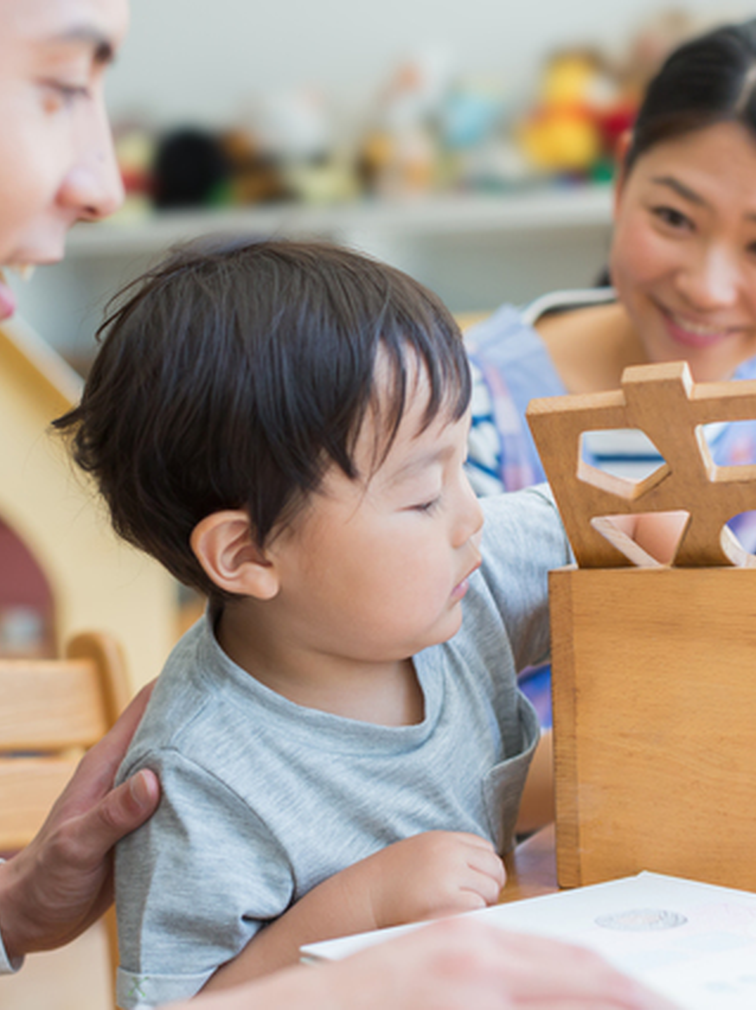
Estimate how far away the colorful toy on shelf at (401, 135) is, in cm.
276.8
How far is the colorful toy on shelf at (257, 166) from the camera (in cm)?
287.1
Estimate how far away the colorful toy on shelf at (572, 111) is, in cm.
264.8
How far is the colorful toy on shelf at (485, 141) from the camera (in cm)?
272.1
